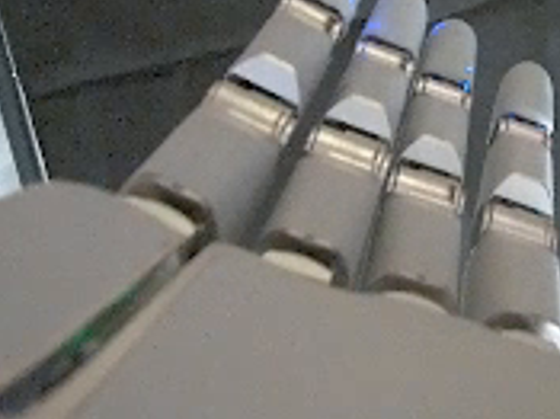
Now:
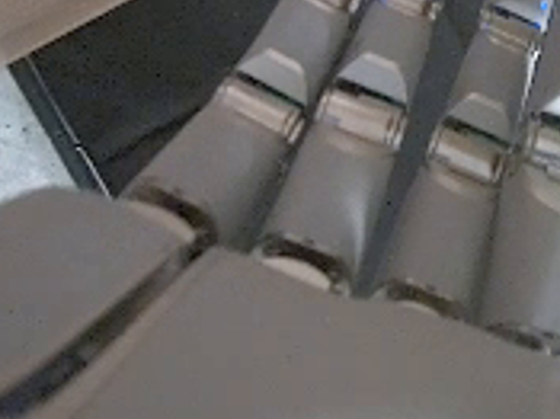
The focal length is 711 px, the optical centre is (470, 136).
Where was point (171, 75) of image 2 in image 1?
[133, 27]
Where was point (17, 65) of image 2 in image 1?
out of view
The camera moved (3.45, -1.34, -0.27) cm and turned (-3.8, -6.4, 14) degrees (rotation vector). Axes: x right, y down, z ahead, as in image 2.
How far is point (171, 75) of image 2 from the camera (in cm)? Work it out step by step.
In image 1: (133, 27)
Lens distortion: small, but non-square pixels can throw off triangulation
Depth by eye ≈ 64.6 cm
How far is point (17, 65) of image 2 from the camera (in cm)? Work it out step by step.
In image 1: out of view, so can't triangulate
Depth by eye ≈ 67.2 cm
